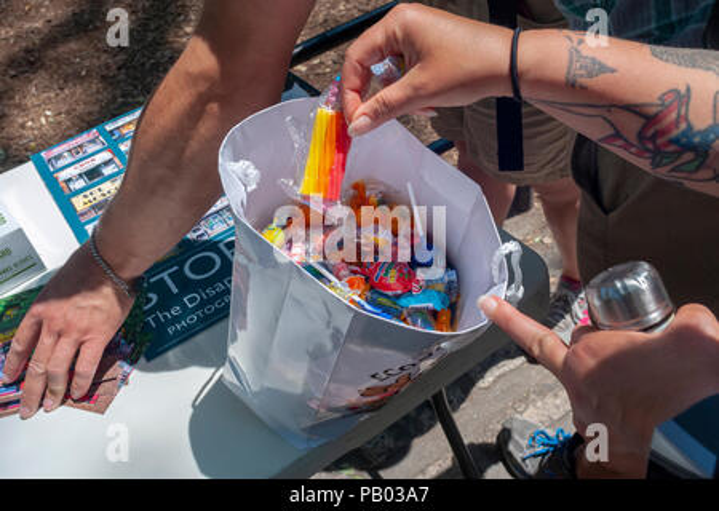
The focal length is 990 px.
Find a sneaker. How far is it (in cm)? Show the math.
Location: (537, 451)
Edge pixels: (497, 438), (574, 462)
Size in the image = √((574 − 497)² + (462 − 438)²) = 81 px
True size ≈ 11.7 cm
Distance from the camera = focal length × true size / size in the image = 990 × 11.7 / 81 = 143.0 cm
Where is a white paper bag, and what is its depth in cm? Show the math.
Location: (309, 320)
Edge pixels: (305, 444), (366, 134)
Size in the image = √((366 − 305)² + (444 − 134)²) = 316 px
True size ≈ 29.9 cm
Distance from the camera = focal length × true size / size in the image = 990 × 29.9 / 316 = 93.7 cm
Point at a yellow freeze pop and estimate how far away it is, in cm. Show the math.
Location: (312, 162)
Edge pixels: (307, 194), (320, 109)
Size in the image = √((320 − 307)² + (194 − 109)²) = 86 px
True size ≈ 8.2 cm
Distance from the camera = focal length × true size / size in the image = 990 × 8.2 / 86 = 94.4 cm
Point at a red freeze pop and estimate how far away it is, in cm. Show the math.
Location: (339, 162)
Edge pixels: (333, 200), (344, 118)
Size in the image = √((344 − 333)² + (200 − 118)²) = 83 px
True size ≈ 8.0 cm
Distance from the camera = focal length × true size / size in the image = 990 × 8.0 / 83 = 95.4 cm
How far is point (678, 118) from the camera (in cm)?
85.9
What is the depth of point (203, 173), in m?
1.072
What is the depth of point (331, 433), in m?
1.018
